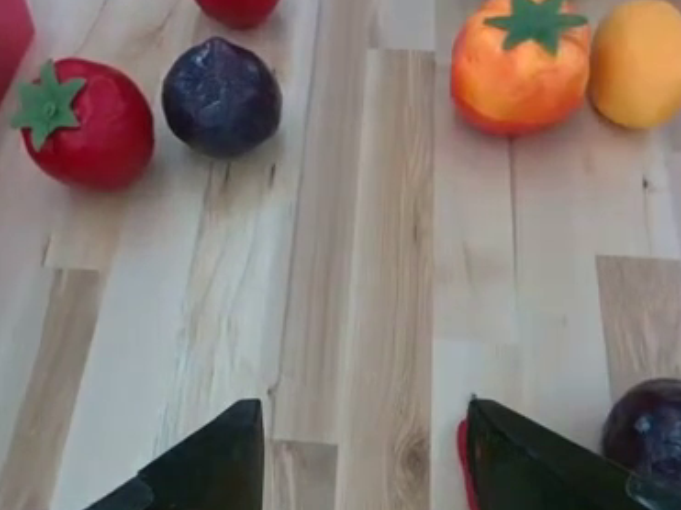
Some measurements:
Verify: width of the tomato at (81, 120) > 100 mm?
no

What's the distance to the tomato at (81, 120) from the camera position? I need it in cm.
29.0 cm

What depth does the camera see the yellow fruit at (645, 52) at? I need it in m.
0.319 m

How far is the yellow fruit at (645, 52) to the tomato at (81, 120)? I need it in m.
0.299 m

